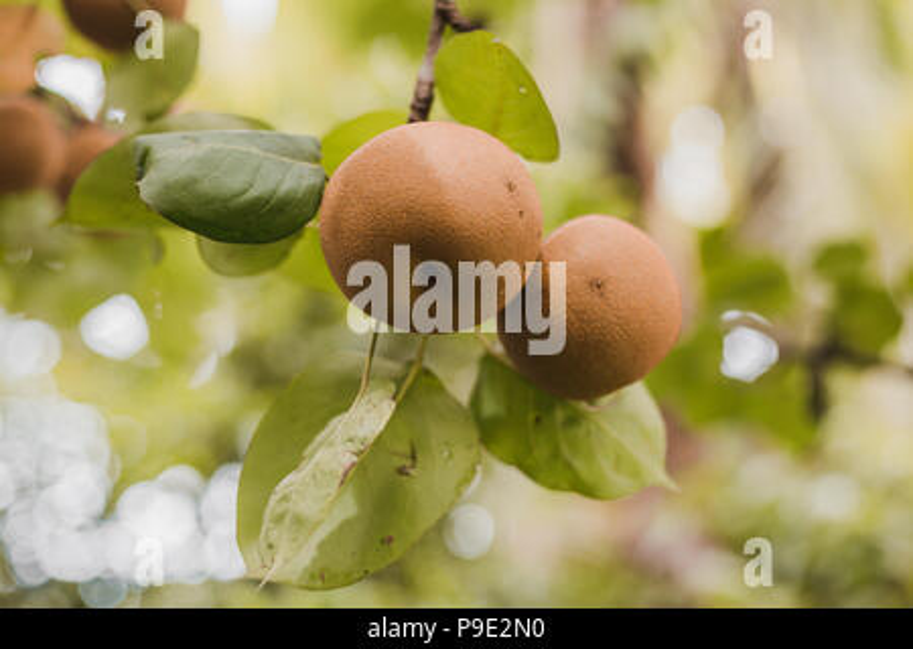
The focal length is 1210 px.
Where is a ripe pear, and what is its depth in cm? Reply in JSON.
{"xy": [431, 209], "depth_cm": 36.3}
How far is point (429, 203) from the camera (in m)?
0.364
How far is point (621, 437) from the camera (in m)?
0.458
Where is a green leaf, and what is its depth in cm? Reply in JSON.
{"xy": [370, 487], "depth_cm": 40.1}
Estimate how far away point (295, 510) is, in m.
0.360
